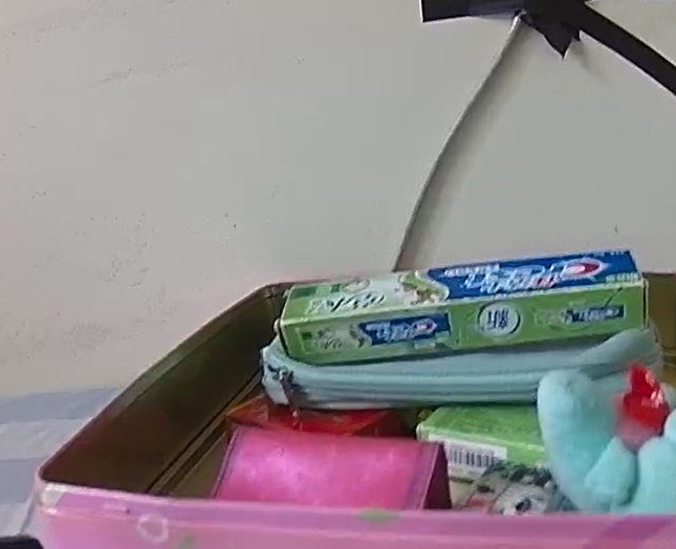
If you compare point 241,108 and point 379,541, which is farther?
point 241,108

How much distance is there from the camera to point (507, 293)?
1.296ft

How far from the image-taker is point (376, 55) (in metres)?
0.508

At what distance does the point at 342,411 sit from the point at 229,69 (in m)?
0.247

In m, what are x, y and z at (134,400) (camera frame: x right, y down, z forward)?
(-0.098, 0.058, 0.365)

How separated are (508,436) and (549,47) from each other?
277 millimetres

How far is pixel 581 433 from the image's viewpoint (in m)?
0.265

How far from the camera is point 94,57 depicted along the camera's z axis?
1.694ft

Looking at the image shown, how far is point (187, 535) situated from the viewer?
0.257m

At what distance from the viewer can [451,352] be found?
420mm

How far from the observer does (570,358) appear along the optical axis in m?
0.379

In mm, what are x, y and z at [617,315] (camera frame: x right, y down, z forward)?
(144, 18, 386)

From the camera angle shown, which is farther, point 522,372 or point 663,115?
point 663,115

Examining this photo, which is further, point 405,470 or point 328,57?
point 328,57

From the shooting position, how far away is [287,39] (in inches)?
20.01

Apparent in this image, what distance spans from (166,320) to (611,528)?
0.410m

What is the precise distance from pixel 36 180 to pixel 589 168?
1.283ft

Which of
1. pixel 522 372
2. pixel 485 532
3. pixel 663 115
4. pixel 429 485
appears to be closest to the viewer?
pixel 485 532

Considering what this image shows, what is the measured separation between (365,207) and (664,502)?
1.097 feet

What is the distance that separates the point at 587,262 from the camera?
15.93 inches

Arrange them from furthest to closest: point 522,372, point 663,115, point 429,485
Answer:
point 663,115
point 522,372
point 429,485

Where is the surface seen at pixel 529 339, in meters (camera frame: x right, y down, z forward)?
(0.100, 0.033, 0.402)

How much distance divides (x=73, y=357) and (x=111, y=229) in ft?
0.350
